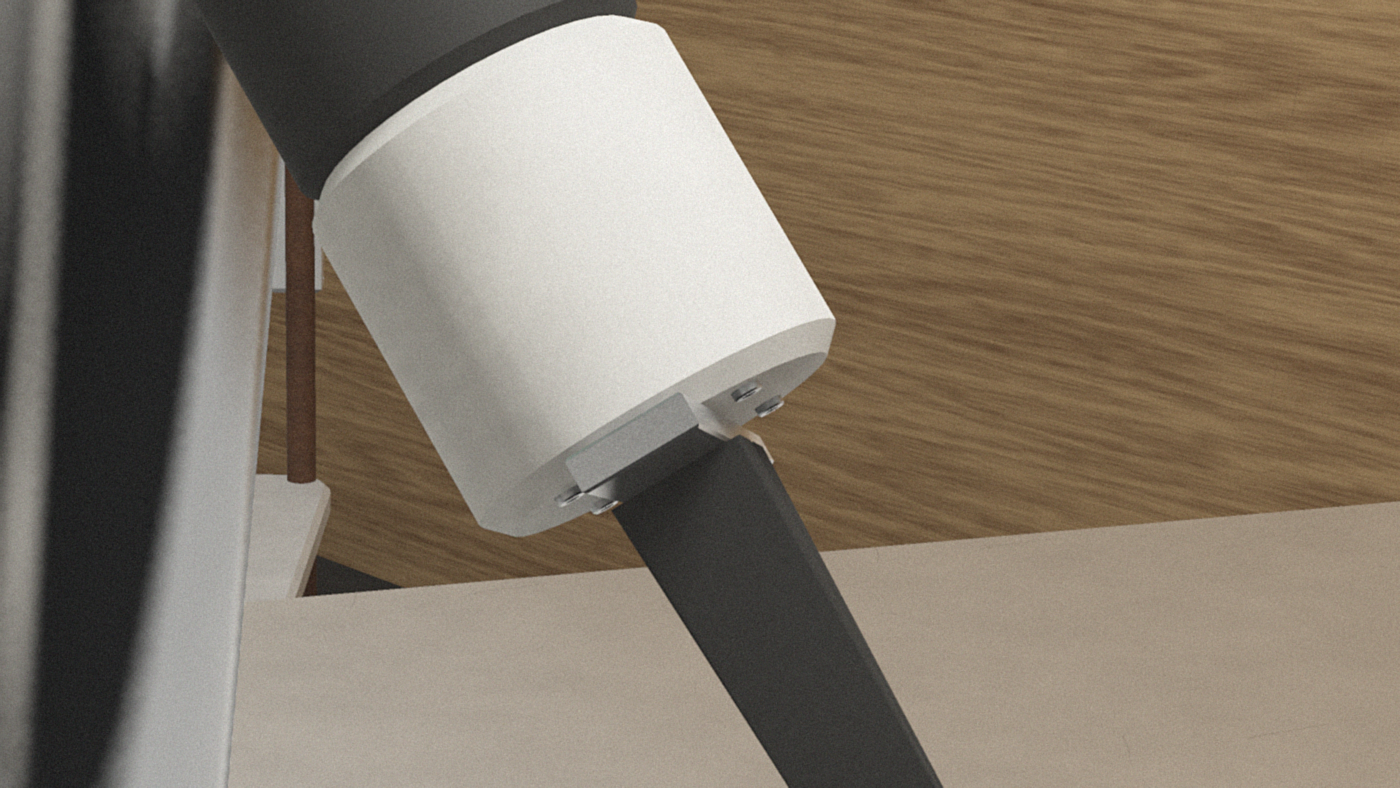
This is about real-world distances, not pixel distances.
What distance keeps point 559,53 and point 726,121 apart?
303.4 cm

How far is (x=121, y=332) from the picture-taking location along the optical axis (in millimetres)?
620

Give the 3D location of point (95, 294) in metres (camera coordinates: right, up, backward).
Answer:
(-0.122, 0.020, -0.615)

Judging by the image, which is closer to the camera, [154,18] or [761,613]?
[761,613]

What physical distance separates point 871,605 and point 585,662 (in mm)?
169

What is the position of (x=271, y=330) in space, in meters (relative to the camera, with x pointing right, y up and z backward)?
(-0.584, 0.087, -4.154)

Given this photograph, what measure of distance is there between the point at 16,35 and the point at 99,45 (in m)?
0.016

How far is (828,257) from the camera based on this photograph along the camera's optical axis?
11.204ft

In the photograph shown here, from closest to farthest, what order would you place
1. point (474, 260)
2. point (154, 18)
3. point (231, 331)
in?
point (474, 260) → point (154, 18) → point (231, 331)

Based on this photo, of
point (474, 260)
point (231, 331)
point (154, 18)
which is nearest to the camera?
point (474, 260)

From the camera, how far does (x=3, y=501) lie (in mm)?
631

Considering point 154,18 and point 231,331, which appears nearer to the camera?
point 154,18

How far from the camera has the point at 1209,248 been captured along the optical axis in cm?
305.3

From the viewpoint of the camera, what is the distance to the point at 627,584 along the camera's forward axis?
5.123 feet

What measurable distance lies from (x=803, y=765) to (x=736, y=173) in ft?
0.306

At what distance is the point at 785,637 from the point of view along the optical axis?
0.472m

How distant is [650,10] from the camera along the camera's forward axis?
3.544m

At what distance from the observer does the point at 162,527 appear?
64.4cm

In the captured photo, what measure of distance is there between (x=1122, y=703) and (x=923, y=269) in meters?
1.925

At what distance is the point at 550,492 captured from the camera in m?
0.466

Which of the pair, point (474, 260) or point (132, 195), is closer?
point (474, 260)

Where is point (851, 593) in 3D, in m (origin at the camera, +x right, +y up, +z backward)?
(0.077, -0.102, -1.558)

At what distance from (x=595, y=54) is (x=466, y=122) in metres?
0.023
